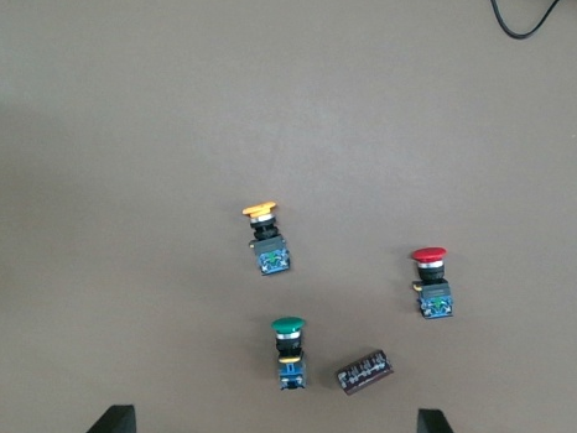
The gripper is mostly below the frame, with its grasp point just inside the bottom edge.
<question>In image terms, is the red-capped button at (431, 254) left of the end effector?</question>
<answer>nope</answer>
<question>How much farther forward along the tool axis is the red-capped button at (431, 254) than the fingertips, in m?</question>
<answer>0.38 meters</answer>
